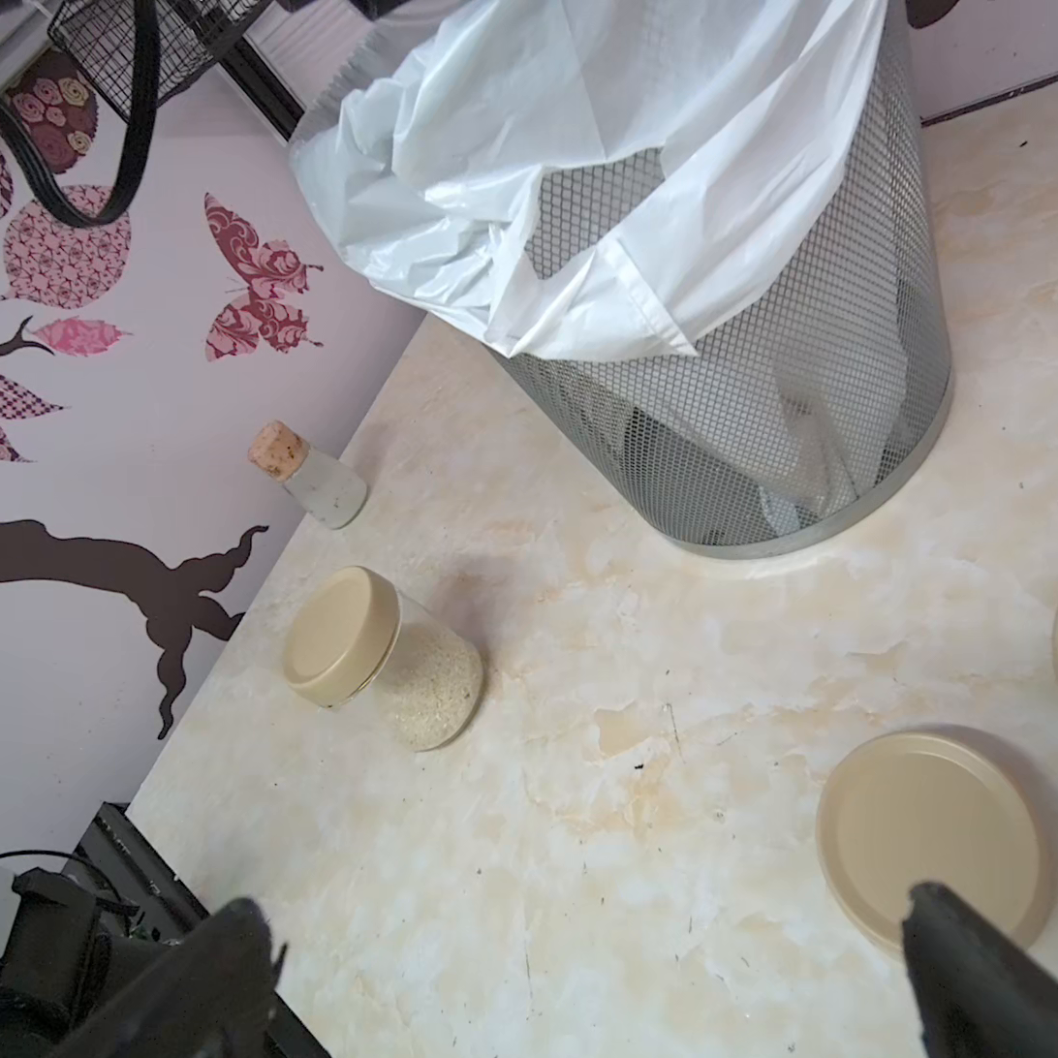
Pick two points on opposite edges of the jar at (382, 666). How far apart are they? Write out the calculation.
Physical size ≈ 12.9 cm
Edge pixels: (303, 606), (463, 728)
Size in the image = sqrt((463 - 303)^2 + (728 - 606)^2) = 201 px
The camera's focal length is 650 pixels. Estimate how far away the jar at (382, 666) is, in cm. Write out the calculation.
Depth = focal length * physical size / size in the image = 650 * 12.9 / 201 = 41.7 cm
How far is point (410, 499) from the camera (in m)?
0.673
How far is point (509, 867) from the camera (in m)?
0.381
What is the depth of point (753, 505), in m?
0.362
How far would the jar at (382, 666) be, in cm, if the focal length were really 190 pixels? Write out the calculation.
Depth = focal length * physical size / size in the image = 190 * 12.9 / 201 = 12.2 cm
